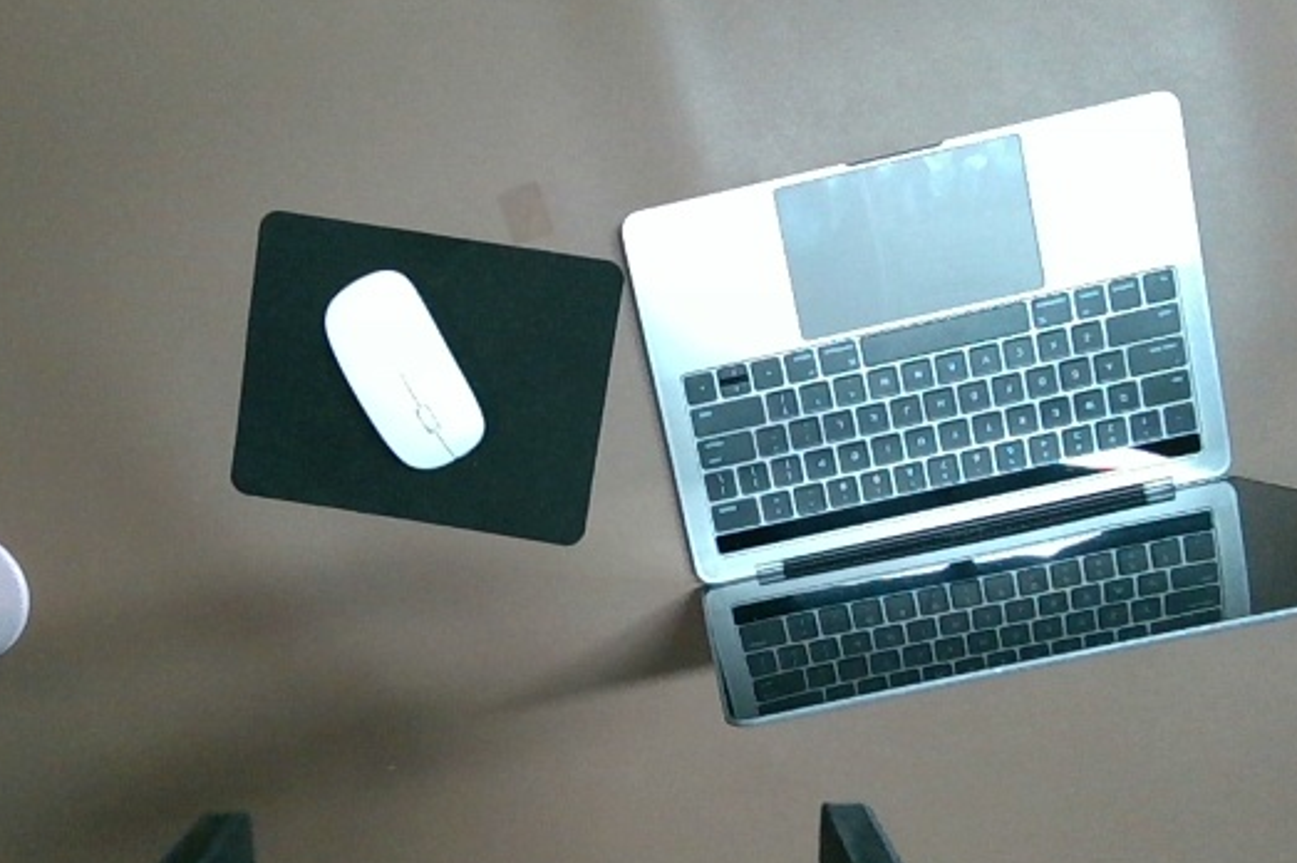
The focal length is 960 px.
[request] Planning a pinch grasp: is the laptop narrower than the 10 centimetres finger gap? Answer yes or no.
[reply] No
